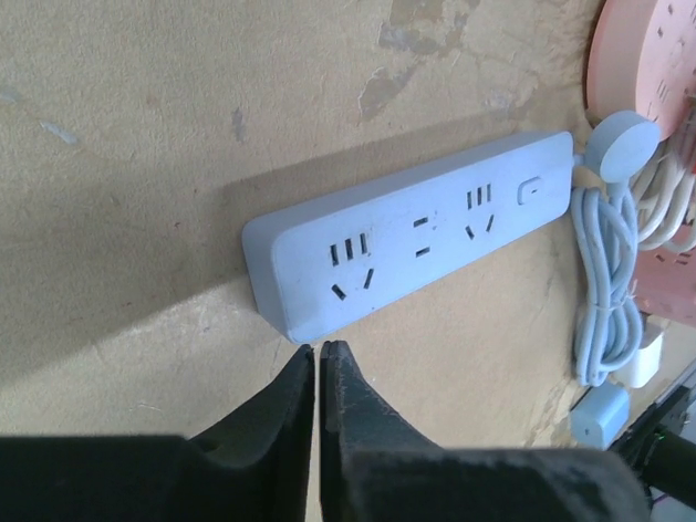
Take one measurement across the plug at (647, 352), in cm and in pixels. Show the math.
Actual size ≈ 5.7 cm
Edge pixels: (626, 386), (663, 329)
Size in the image = √((663 − 626)² + (386 − 329)²) = 68 px
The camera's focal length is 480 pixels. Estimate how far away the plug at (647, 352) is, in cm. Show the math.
Distance from the camera = focal length × actual size ÷ size in the image = 480 × 5.7 ÷ 68 = 40.2 cm
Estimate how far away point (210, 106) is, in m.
0.15
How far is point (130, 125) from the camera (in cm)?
14.0
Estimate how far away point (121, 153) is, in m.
0.14
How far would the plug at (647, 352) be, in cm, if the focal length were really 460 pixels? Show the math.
Distance from the camera = focal length × actual size ÷ size in the image = 460 × 5.7 ÷ 68 = 38.6 cm
